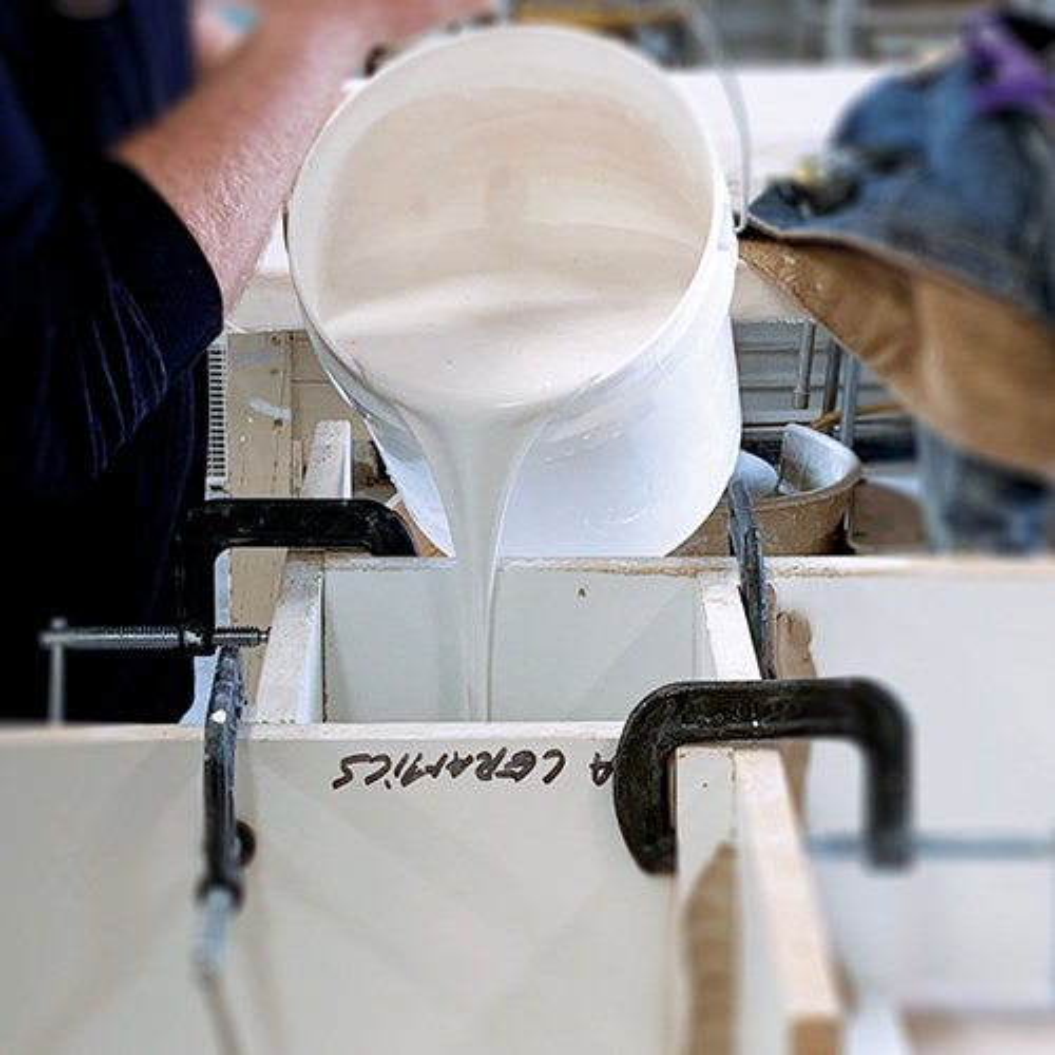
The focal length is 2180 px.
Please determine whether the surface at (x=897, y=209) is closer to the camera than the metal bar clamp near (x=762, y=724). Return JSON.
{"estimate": true}

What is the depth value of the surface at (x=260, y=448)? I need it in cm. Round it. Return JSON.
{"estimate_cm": 136}

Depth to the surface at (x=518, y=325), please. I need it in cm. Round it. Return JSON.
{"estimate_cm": 113}

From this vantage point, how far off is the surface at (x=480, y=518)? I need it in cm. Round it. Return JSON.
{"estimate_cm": 123}

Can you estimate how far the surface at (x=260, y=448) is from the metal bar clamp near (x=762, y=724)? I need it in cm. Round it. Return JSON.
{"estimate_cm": 41}

